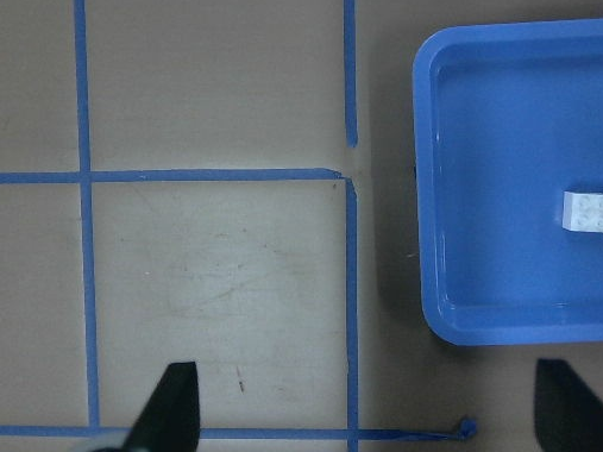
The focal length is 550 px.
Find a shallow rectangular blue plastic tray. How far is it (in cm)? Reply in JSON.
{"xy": [533, 112], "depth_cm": 48.1}
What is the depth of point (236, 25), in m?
0.487
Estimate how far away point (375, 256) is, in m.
0.496
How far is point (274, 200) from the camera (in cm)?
49.6
